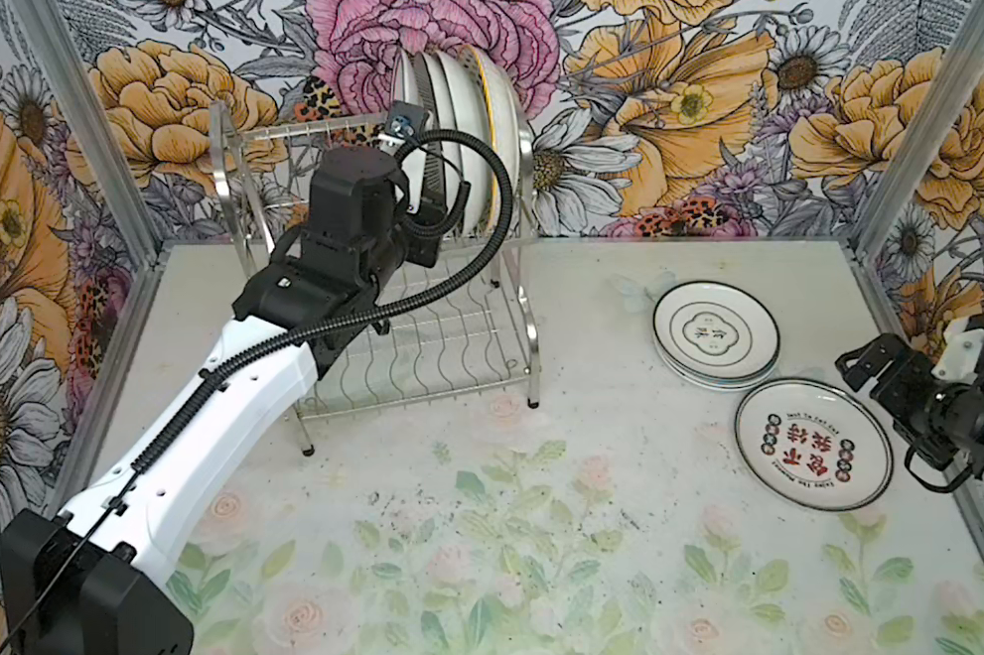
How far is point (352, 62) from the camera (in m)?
1.03
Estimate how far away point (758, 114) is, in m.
1.10
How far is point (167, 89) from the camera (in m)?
1.06
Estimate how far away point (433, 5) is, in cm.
97.2
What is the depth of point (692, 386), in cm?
104.8
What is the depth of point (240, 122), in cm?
110.4
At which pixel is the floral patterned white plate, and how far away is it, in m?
(800, 436), 1.008 m
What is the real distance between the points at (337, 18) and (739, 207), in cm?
69.7
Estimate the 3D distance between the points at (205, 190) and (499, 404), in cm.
58.4
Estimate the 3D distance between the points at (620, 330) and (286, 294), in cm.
68.7
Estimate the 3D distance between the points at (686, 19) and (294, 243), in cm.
66.1
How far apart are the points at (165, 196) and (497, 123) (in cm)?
70.3
